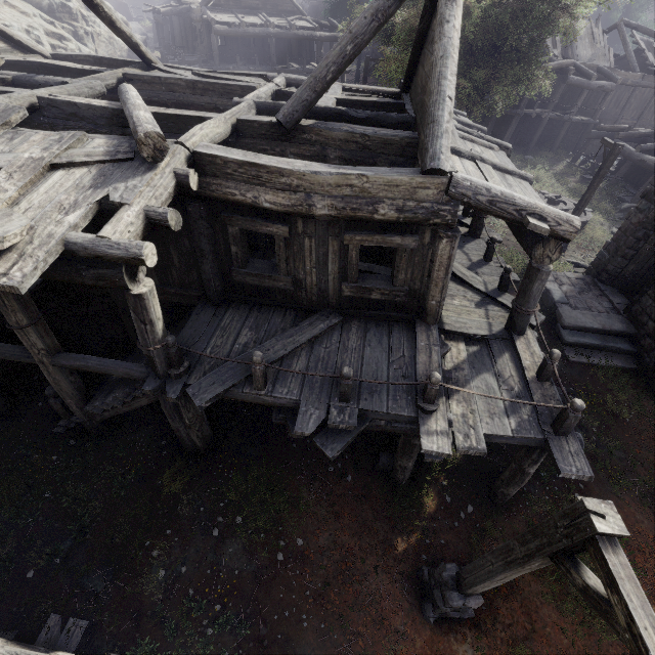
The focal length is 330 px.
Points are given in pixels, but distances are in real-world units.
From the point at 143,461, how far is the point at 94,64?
48.2 ft

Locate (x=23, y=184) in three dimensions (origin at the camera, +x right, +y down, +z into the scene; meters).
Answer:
(-4.28, -2.01, 4.60)

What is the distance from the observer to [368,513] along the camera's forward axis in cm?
724

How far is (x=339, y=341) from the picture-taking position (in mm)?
6801

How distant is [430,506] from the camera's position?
7320 millimetres

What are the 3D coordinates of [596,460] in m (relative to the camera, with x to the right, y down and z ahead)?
(7.18, 3.54, 8.76)

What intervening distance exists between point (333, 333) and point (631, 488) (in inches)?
340

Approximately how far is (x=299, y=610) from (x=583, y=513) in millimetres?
5387

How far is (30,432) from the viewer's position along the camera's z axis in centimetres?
761

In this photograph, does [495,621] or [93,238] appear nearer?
[93,238]

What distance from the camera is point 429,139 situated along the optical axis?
5359mm

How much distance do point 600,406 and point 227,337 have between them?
1111 centimetres

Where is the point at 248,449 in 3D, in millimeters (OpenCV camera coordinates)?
(-1894, 2920, 7820)

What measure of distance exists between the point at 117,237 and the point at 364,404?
4531 mm

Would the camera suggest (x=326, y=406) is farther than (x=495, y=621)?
No

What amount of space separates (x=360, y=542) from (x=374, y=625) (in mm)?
1276

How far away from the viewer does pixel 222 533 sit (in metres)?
6.69

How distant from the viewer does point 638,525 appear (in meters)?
7.42

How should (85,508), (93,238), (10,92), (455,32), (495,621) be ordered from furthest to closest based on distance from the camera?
1. (10,92)
2. (85,508)
3. (495,621)
4. (455,32)
5. (93,238)

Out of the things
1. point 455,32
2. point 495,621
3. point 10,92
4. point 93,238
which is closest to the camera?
point 93,238

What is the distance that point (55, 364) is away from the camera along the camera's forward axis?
20.1 feet

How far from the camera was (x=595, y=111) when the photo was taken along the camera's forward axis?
2575 centimetres

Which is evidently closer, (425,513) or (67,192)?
(67,192)
